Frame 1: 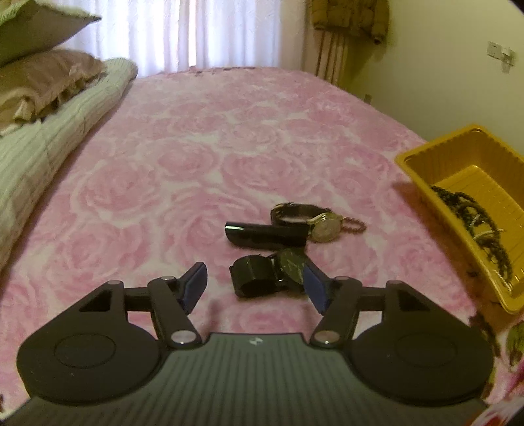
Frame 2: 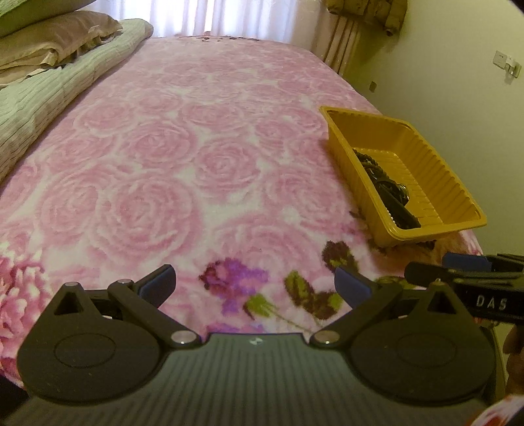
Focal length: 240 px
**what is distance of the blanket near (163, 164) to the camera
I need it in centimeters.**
about 31.2 centimeters

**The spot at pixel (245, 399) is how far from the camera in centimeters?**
about 3.9 centimeters

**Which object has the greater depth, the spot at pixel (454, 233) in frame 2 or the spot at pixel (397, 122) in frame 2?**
the spot at pixel (397, 122) in frame 2

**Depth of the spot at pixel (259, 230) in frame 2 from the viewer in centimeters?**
about 26.2 centimeters

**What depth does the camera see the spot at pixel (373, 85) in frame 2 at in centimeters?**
about 173.3 centimeters

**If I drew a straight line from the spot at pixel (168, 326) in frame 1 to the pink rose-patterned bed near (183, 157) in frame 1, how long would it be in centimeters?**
about 33.5 centimeters

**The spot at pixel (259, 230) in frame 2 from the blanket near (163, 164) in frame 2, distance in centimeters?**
about 16.1 centimeters

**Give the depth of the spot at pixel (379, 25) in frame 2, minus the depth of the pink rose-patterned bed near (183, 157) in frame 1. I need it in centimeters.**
91.7 centimeters

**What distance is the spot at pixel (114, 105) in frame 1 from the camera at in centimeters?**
about 58.6 centimeters

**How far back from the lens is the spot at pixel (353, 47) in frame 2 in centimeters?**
about 158.0 centimeters

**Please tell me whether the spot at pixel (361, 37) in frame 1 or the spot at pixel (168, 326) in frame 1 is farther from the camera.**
the spot at pixel (361, 37) in frame 1

